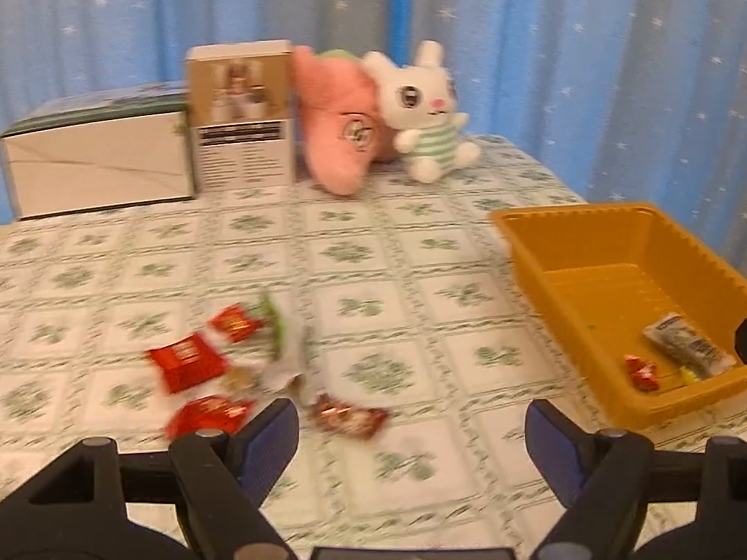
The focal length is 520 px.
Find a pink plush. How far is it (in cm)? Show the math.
Location: (348, 133)
Opposite edges: (300, 123), (379, 112)
Size in the image = sqrt((379 - 300)**2 + (123 - 112)**2) = 80 px
True size ~ 10.6 cm
Distance from the camera = focal length * true size / size in the image = 520 * 10.6 / 80 = 68.9 cm
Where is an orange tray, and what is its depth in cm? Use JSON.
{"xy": [602, 271], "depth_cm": 53.7}
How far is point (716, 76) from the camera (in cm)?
86.2
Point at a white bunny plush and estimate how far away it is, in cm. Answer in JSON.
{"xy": [417, 98], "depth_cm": 63.2}
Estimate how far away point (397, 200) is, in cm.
64.1
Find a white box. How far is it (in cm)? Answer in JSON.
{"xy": [239, 86], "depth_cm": 58.2}
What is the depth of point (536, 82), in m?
0.89
